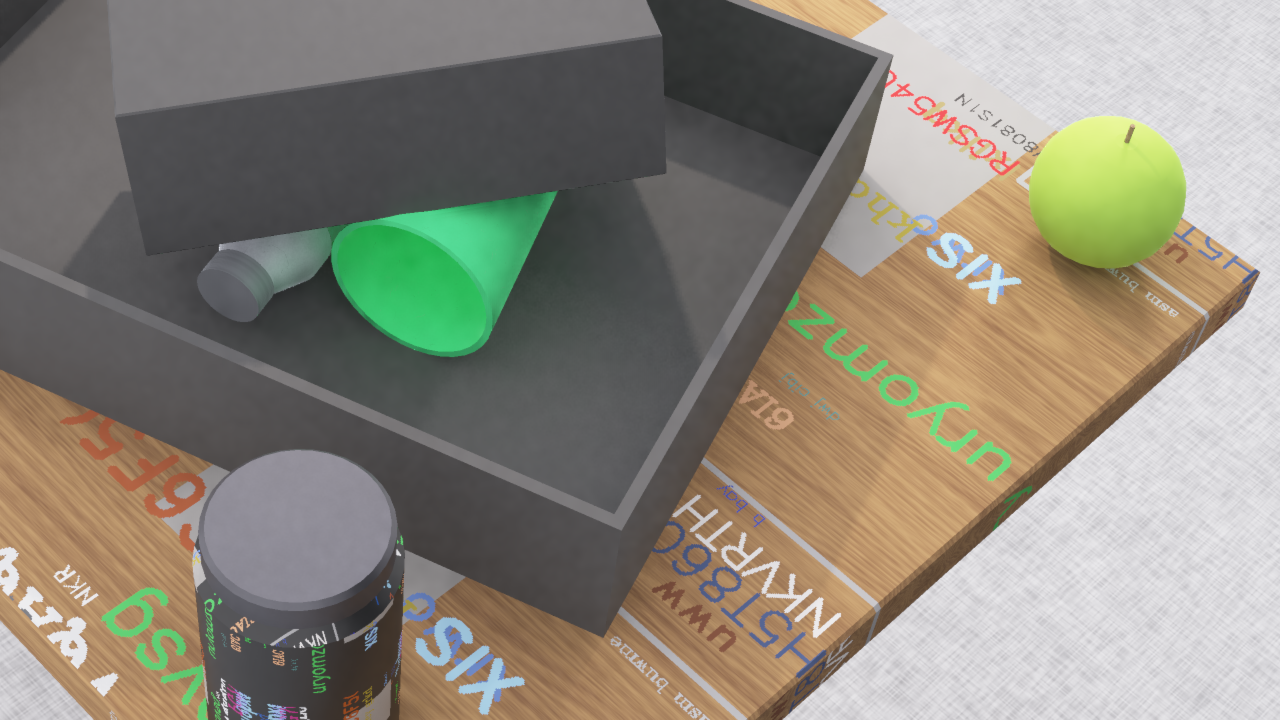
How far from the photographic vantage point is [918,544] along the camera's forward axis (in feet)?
2.969

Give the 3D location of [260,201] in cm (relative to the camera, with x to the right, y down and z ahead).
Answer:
(-15.3, -6.4, 86.8)

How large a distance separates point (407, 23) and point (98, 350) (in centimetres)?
18.2

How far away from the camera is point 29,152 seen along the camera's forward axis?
0.990 m

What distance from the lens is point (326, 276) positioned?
0.961 metres

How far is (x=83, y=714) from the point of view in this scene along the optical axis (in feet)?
5.563

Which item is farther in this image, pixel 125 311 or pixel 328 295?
pixel 328 295

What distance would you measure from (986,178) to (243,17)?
1.227 feet

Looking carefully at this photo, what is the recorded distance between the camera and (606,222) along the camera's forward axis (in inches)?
39.35

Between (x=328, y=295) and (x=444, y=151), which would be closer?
(x=444, y=151)

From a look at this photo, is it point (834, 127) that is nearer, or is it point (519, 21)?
point (519, 21)

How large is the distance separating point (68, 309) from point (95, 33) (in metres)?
0.235

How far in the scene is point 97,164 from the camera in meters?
0.990

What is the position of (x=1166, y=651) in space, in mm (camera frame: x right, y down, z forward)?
(449, 249, 1839)

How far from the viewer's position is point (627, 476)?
35.75 inches

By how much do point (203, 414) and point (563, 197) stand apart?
219 mm

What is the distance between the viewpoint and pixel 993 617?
6.047 ft
